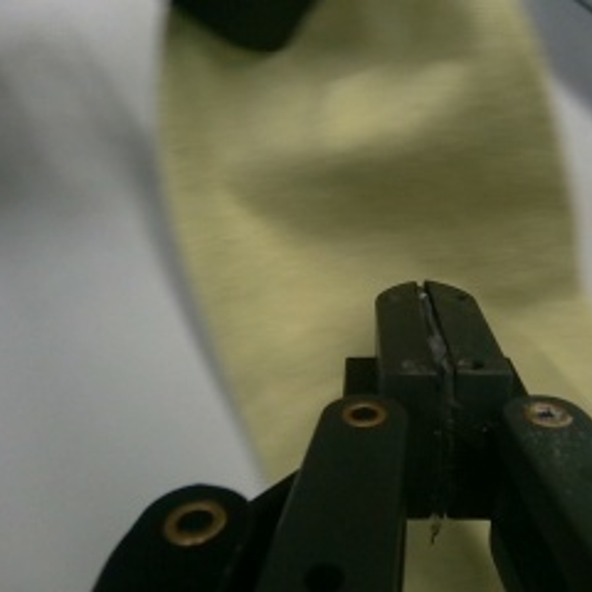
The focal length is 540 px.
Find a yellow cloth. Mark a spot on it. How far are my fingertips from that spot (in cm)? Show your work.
Where the fingertips would meet: at (416, 326), depth: about 11.2 cm
Yellow cloth: at (366, 173), depth: about 10.6 cm
Ahead = object depth - fingertip depth = 10.6 - 11.2 = -0.6 cm
Right of the fingertips: about -1.0 cm
Down from the fingertips: about -3.1 cm
Straight-line distance = sqrt(ahead^2 + right^2 + down^2) = sqrt((-0.6)^2 + (-1.0)^2 + (-3.1)^2) = 3.3 cm
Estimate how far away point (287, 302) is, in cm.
10.6
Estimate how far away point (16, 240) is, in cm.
14.0
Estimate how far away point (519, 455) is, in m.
0.062
